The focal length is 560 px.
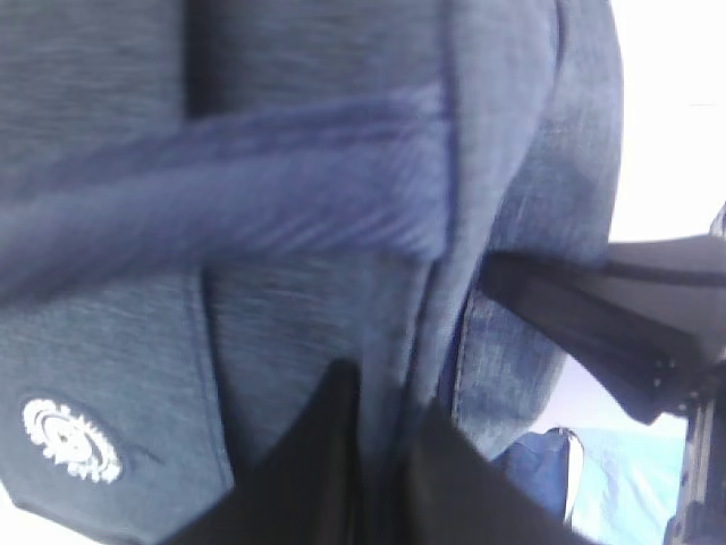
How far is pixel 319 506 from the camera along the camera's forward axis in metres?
0.069

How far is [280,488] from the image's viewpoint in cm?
7.3

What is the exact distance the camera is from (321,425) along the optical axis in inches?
3.51

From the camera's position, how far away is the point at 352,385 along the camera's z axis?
0.338 feet

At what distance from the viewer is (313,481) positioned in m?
0.075

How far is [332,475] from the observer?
0.255ft
